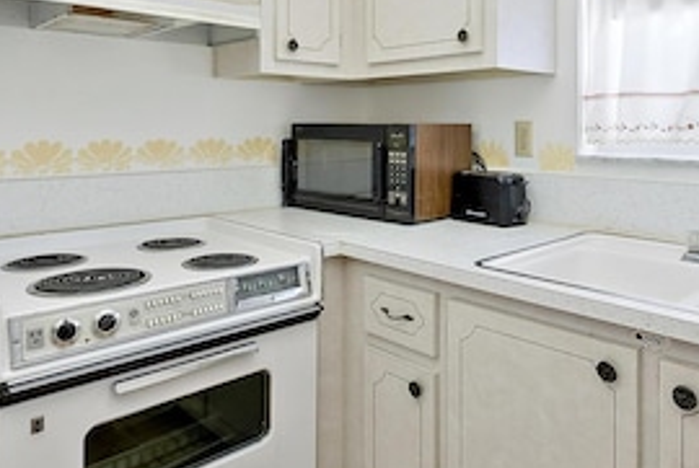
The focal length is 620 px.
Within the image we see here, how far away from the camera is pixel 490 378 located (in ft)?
4.55

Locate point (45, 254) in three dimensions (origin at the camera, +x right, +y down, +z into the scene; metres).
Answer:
(-0.80, 0.03, 1.77)

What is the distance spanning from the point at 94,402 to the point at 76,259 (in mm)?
484

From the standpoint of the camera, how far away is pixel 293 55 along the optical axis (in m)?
1.96

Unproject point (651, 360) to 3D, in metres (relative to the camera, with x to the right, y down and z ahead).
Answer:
(0.55, 0.22, 1.10)

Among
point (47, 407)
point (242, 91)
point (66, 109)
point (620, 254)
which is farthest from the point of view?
point (242, 91)

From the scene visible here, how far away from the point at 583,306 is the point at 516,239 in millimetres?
564

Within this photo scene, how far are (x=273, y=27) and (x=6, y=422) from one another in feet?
4.10

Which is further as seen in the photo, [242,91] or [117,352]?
[242,91]

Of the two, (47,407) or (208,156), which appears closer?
(47,407)

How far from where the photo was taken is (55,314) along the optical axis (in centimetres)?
127

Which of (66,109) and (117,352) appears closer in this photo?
(117,352)

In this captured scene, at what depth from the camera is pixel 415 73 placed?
1.93m

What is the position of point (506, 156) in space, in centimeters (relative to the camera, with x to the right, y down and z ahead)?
(54, -28, 203)

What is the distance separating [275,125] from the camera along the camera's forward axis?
234 cm

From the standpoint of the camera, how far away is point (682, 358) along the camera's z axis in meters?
1.05

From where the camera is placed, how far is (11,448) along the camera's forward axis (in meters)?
1.28

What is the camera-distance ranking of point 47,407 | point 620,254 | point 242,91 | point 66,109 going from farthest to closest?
point 242,91 > point 66,109 > point 620,254 > point 47,407

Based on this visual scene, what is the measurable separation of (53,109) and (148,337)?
0.88 metres

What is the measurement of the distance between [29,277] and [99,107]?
25.4 inches

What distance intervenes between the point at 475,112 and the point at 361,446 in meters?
1.12

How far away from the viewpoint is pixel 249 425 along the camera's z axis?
1.67 m

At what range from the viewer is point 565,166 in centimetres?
186
